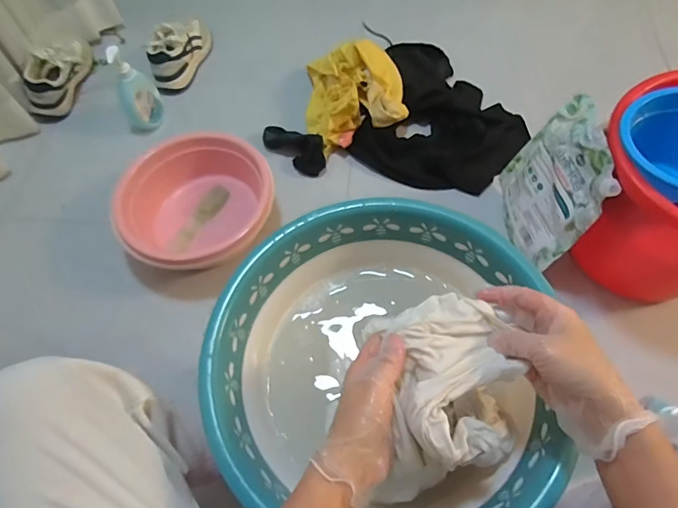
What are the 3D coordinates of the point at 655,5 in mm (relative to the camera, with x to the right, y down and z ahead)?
(891, -700, 1243)

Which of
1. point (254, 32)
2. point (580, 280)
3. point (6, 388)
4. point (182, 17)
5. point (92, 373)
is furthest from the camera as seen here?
point (254, 32)

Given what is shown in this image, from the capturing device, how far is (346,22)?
78.49 inches

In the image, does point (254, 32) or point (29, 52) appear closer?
point (29, 52)

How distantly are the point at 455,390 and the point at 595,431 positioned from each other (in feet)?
0.344

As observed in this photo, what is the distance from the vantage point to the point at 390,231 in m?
0.550

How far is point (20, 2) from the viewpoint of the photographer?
3.642ft

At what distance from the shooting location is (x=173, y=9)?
1.593 meters

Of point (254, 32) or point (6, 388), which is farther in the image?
point (254, 32)

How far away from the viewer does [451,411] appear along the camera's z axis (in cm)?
41.3

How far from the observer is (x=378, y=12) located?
171.9 cm

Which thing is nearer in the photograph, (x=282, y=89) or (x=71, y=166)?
(x=71, y=166)

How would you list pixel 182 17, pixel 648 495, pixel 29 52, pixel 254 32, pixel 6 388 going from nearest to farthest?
1. pixel 648 495
2. pixel 6 388
3. pixel 29 52
4. pixel 182 17
5. pixel 254 32

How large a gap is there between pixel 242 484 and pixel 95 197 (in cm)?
106.9

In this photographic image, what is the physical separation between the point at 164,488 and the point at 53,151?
1.054 metres

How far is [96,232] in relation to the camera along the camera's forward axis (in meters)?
1.208

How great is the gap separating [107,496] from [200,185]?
0.688 meters

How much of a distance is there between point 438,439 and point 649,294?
674 mm

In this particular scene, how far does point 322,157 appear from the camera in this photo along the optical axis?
1.018 m

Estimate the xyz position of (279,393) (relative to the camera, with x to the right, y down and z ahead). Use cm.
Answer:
(-6.8, 16.1, 51.1)

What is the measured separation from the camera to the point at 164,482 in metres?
0.410

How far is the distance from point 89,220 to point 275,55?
1.248 meters

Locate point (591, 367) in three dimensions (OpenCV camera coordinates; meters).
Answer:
(0.194, 0.087, 0.340)
